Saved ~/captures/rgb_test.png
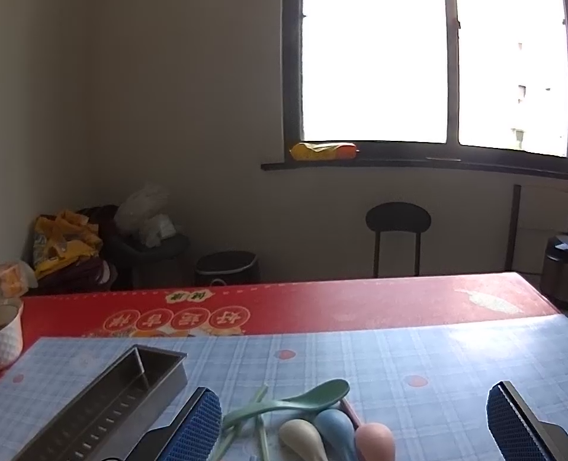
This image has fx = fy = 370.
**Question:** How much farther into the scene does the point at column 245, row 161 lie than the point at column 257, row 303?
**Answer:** About 0.75 m

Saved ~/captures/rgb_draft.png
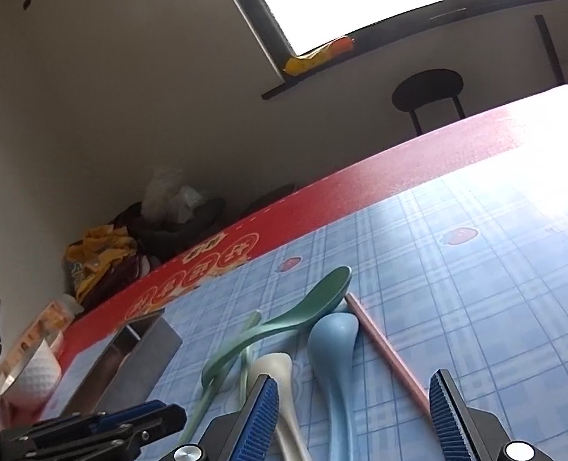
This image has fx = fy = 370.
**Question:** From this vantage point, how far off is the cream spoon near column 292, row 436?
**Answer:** About 0.17 m

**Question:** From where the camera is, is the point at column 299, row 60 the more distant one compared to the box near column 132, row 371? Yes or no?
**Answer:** Yes

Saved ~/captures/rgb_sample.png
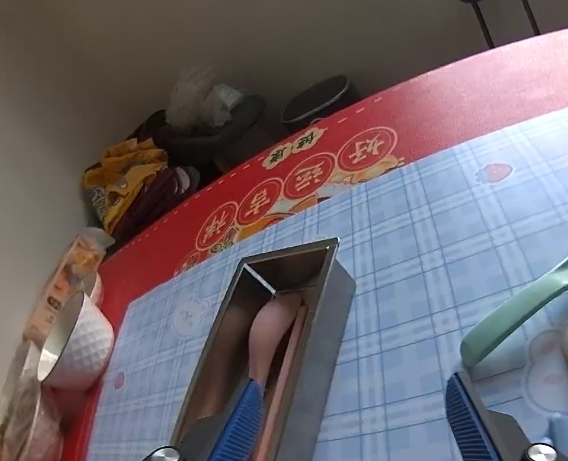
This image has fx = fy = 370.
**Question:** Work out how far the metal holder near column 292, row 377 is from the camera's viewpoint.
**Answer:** About 0.18 m

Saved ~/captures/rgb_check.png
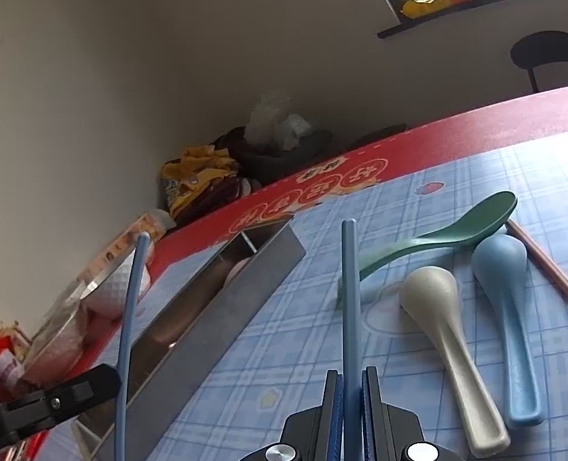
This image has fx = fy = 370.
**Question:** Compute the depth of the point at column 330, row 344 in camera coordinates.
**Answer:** About 0.23 m

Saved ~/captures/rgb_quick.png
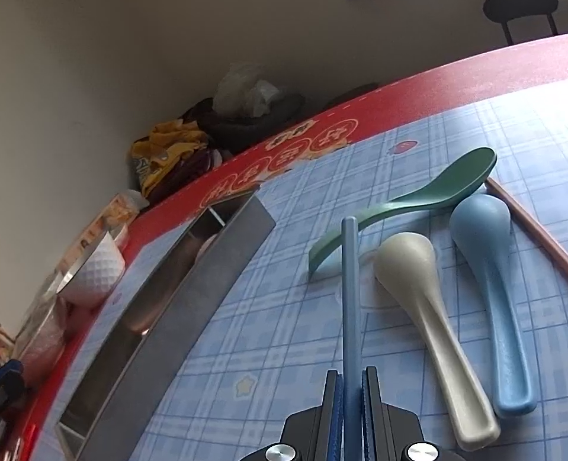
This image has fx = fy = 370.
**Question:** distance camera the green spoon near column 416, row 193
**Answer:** About 0.23 m

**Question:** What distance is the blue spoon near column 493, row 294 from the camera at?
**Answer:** About 0.14 m

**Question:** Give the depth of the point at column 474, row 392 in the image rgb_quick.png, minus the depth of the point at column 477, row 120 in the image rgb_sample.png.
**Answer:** -0.19 m

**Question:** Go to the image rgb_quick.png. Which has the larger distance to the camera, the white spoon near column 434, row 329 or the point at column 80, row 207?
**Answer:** The point at column 80, row 207

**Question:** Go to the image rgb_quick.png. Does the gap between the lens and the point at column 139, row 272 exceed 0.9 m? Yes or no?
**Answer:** No

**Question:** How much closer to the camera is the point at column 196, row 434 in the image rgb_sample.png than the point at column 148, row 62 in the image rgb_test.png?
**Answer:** 1.26 m

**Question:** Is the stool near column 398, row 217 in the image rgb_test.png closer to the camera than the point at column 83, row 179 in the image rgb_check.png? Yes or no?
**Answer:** No

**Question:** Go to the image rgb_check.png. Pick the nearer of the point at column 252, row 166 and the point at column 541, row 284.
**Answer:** The point at column 541, row 284

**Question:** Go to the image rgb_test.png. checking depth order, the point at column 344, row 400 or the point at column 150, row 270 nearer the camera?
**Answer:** The point at column 344, row 400

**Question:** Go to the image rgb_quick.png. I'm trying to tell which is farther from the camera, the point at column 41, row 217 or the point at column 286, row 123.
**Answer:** The point at column 286, row 123

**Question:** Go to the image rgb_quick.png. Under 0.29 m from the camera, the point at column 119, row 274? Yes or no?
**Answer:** No

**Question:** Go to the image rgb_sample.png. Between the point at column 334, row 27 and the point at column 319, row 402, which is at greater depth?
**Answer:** The point at column 334, row 27

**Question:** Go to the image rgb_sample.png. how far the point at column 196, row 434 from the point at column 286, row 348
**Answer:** About 0.17 m

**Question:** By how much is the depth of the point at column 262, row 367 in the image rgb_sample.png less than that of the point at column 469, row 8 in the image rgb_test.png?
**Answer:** 1.05 m

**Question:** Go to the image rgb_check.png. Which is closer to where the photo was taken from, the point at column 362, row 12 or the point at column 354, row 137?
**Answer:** The point at column 362, row 12

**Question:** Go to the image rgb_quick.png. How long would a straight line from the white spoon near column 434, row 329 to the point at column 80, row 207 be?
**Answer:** About 1.08 m

